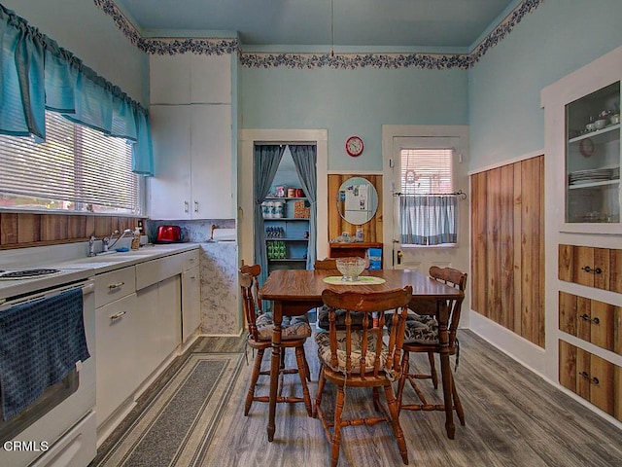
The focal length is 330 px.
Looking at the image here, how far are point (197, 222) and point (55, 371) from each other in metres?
2.46

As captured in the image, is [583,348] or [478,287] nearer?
[583,348]

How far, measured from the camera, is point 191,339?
10.7 feet

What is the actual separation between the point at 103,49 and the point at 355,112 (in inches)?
95.8

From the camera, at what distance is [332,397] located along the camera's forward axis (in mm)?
2229

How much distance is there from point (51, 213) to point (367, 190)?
111 inches

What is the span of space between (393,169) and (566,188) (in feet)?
5.56

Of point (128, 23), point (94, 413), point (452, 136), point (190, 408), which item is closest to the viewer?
point (94, 413)

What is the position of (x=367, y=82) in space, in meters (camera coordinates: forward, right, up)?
(3.72, 0.64, 1.70)

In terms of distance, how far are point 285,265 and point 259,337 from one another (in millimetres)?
3447

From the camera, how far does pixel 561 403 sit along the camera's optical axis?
2.15m

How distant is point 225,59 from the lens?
3.44 m

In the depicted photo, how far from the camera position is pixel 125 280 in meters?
2.01

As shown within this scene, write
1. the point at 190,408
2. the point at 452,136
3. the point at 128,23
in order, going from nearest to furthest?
1. the point at 190,408
2. the point at 128,23
3. the point at 452,136

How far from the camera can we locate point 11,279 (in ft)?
4.44

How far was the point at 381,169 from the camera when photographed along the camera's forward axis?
12.2ft

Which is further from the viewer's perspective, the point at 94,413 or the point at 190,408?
the point at 190,408

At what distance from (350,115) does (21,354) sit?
3.43 meters

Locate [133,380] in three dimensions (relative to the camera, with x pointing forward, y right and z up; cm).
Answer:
(212, -114, -94)

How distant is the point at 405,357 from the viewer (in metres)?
1.92

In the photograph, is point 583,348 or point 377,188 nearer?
point 583,348

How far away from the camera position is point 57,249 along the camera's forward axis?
2.18m

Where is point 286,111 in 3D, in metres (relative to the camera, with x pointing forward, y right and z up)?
(3.71, -0.28, 1.37)
